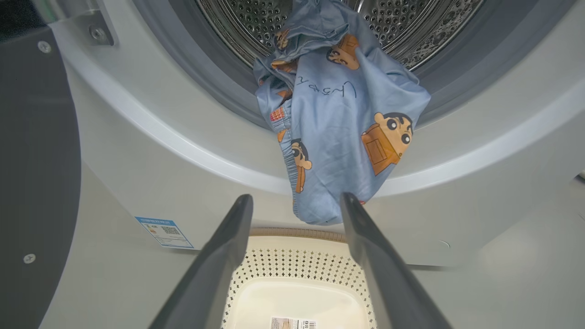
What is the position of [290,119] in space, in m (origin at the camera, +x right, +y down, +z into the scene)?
(-0.001, -0.035, 0.195)

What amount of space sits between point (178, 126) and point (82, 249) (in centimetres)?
42.1

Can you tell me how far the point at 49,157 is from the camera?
15.2 centimetres

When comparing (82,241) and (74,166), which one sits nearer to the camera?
(74,166)

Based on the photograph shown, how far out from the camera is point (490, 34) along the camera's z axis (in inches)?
6.92

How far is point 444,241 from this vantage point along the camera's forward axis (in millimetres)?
350

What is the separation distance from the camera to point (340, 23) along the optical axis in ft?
0.734

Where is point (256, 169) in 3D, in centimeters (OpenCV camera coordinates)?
(-4.4, 1.2, 27.7)

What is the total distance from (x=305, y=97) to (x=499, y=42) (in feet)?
0.516

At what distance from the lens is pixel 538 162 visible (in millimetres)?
220

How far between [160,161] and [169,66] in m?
0.111

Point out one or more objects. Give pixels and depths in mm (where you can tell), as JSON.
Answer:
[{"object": "steel drum", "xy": [401, 23], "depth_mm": 415}, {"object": "clothes", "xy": [337, 132], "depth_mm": 191}, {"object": "washing machine door", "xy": [36, 160]}]

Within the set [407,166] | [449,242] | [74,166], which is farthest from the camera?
[449,242]

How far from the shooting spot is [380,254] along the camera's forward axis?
0.070 m

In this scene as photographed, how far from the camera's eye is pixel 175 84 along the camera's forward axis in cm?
20.7

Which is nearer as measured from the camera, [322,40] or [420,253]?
[322,40]

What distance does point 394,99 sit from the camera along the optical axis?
0.579 feet

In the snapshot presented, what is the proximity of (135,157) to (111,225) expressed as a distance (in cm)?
33.3
